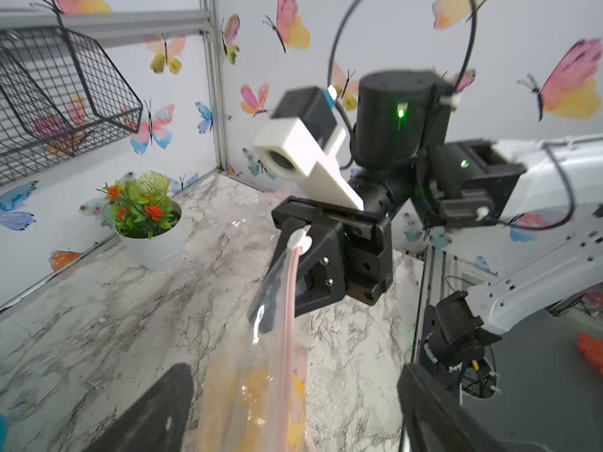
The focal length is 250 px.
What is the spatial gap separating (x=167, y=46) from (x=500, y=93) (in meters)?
0.711

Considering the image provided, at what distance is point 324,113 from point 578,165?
0.762ft

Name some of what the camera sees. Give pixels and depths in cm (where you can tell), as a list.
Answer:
- white slider (299, 241): 17.3 cm
- bag (257, 391)

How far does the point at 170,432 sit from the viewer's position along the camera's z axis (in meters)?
0.078

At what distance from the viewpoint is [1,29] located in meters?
0.329

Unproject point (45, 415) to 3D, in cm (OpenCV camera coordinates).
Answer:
(-38.0, 26.3, 35.3)

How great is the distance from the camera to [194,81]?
679mm

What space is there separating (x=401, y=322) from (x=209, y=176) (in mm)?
674

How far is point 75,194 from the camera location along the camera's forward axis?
0.514 meters

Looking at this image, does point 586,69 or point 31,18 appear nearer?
point 31,18

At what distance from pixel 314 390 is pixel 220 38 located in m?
0.813

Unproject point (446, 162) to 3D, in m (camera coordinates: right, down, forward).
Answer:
(0.122, -0.050, 0.222)

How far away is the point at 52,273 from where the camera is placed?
521 millimetres

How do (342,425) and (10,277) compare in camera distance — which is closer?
(342,425)

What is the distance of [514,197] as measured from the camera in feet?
0.747

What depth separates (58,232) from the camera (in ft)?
1.673

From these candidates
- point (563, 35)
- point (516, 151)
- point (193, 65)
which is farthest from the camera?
point (193, 65)

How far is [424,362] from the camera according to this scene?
494 mm
